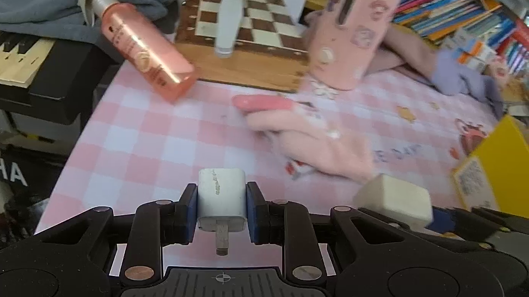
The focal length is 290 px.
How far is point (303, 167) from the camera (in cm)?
23.3
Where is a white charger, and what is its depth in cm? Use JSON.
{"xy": [222, 196], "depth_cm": 12.7}
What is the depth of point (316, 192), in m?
0.233
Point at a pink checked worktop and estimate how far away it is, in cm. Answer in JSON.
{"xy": [146, 139], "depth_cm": 23.6}
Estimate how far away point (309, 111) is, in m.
0.254
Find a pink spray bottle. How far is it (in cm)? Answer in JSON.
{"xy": [143, 51], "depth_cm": 24.4}
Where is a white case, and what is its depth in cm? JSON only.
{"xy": [229, 25], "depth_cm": 28.6}
